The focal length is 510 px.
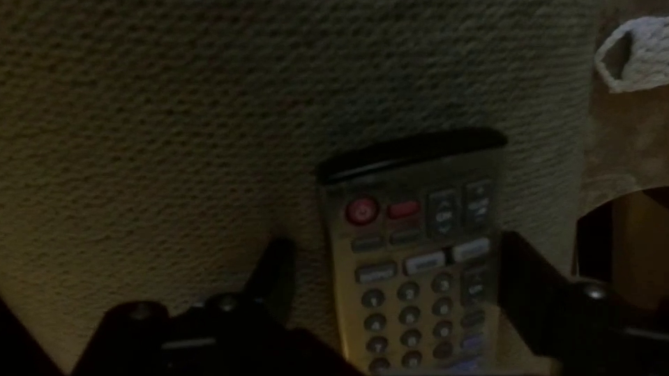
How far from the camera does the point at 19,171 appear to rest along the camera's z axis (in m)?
0.128

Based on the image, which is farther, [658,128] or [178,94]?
[658,128]

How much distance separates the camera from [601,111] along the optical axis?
34.1cm

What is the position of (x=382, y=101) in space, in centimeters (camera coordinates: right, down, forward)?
(1.2, -2.1, 12.7)

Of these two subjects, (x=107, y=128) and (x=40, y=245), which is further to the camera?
(x=40, y=245)

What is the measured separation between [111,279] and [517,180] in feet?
0.408

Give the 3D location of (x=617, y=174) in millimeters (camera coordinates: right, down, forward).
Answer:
(198, -9, 375)

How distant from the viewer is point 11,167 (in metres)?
0.128

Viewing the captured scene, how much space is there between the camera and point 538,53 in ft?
0.457

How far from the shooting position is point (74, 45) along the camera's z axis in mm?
107

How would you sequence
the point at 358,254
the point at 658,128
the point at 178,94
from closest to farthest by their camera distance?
the point at 178,94, the point at 358,254, the point at 658,128

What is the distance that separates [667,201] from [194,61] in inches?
31.10

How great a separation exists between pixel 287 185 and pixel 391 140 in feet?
0.097

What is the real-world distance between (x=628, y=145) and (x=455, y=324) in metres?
0.268

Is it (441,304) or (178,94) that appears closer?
(178,94)

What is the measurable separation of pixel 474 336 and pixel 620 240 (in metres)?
1.063

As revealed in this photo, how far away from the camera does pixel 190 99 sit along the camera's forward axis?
0.116 meters

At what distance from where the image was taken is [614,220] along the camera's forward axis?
104.7 centimetres

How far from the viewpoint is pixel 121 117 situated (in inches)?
4.65

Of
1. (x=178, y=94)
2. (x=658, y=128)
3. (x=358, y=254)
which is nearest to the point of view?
(x=178, y=94)

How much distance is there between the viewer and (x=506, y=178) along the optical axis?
0.499 feet

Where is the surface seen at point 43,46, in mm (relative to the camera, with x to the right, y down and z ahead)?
(-63, -31, 107)

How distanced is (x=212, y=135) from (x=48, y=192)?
4.9cm
